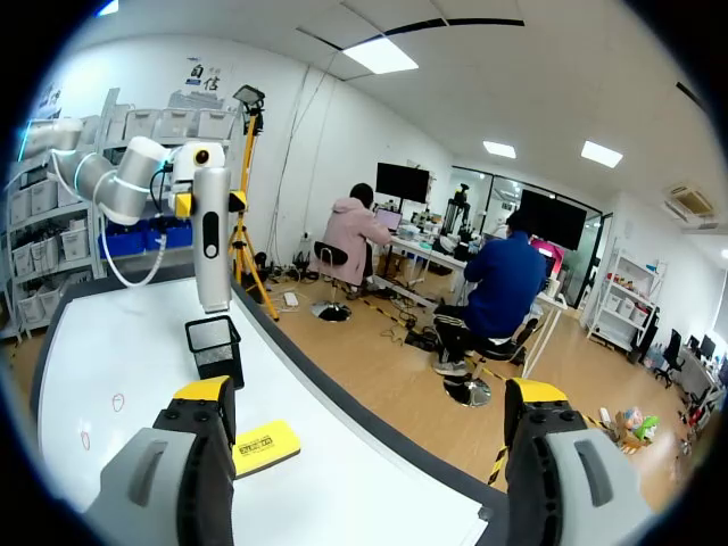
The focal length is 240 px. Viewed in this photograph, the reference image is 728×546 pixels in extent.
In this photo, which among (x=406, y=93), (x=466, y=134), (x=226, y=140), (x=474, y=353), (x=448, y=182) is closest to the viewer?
(x=226, y=140)

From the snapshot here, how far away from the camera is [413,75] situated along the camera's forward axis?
2098mm

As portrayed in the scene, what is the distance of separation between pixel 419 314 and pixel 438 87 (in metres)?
2.85

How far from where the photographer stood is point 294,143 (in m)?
2.36

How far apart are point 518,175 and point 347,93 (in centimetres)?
425.3

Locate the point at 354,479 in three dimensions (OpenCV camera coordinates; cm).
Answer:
(-1.9, 25.0, 22.1)

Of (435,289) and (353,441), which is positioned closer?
(353,441)

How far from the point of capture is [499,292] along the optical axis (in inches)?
45.83

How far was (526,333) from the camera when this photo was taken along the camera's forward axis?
1153mm

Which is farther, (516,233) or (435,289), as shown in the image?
(435,289)

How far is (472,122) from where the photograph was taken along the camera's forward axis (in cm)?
299.3

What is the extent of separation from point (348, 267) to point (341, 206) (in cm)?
49.4

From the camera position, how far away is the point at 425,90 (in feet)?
7.90

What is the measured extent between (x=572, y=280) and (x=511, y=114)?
385.3cm

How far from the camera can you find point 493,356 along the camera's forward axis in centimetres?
123.0

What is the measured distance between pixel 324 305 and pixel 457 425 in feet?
5.22

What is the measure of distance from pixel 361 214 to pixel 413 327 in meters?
1.12

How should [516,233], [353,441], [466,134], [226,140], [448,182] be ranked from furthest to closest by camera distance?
[448,182] → [466,134] → [226,140] → [516,233] → [353,441]

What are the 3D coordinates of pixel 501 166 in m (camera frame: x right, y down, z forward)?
(3.144, -2.689, 4.678)

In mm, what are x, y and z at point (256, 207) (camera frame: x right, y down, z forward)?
(-1237, -776, 2329)

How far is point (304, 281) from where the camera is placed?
2.70 meters

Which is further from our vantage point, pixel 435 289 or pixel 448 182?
pixel 448 182

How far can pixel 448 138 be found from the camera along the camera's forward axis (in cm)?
409.9
